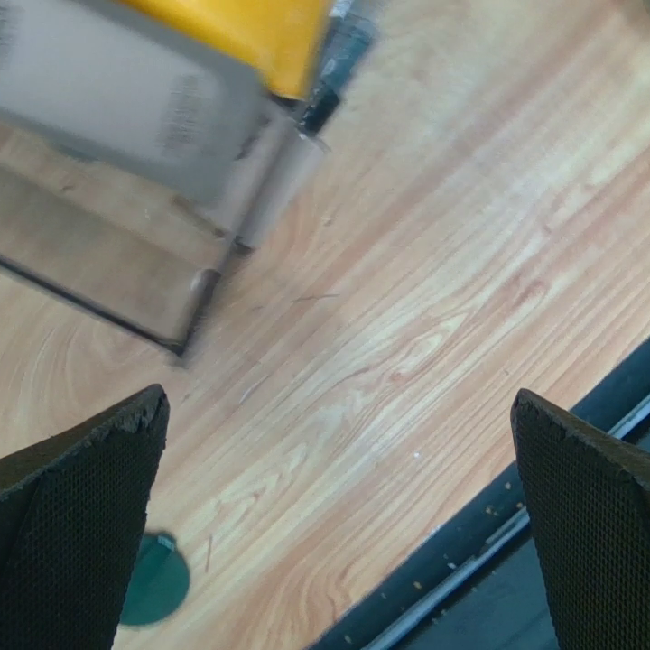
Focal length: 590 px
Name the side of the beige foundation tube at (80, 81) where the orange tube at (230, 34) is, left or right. right
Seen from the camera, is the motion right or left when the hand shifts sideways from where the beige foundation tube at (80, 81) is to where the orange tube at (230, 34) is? right
